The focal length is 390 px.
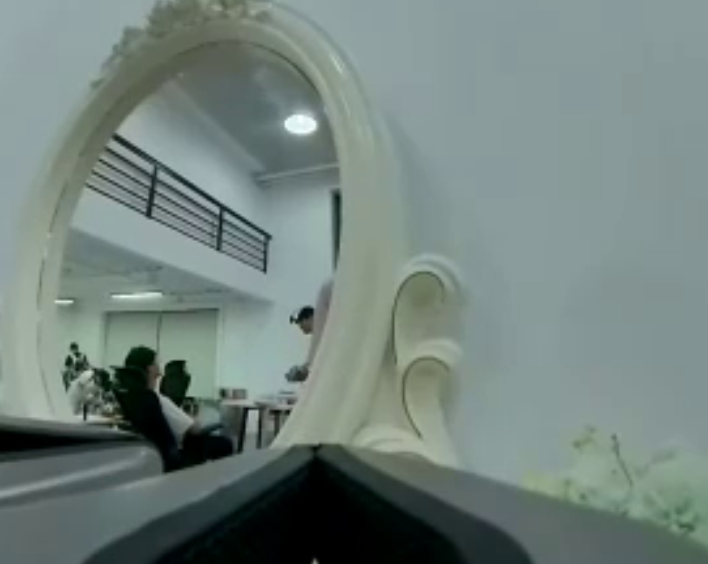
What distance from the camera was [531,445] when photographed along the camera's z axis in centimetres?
29.5

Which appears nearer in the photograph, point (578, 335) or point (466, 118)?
point (578, 335)

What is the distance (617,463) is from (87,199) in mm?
744

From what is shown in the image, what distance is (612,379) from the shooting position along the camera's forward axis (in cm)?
29.1

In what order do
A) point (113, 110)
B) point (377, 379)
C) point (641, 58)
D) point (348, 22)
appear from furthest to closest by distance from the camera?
1. point (113, 110)
2. point (348, 22)
3. point (641, 58)
4. point (377, 379)

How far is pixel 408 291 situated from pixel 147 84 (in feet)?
1.659

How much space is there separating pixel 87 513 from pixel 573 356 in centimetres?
33.3

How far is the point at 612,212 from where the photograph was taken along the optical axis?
0.318 metres

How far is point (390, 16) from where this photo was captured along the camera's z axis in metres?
0.419

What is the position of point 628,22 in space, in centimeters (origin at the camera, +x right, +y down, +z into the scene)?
(32.1, -28.5, 34.8)

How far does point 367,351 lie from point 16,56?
4.029 ft

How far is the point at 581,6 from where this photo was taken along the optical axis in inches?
14.38

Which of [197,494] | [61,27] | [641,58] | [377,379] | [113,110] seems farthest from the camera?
[61,27]

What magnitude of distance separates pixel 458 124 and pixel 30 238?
2.025 feet

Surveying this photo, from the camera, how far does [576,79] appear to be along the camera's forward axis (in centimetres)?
35.0

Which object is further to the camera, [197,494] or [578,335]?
[578,335]

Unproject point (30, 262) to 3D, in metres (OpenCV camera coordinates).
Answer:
(-0.484, -0.021, 0.478)

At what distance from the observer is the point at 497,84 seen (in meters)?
0.368

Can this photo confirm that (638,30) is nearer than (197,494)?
No

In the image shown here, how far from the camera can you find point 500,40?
0.379m

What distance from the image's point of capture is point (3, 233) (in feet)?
1.878

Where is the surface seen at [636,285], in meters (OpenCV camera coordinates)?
(0.240, 0.007, 0.302)

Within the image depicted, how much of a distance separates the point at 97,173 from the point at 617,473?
2.418 feet
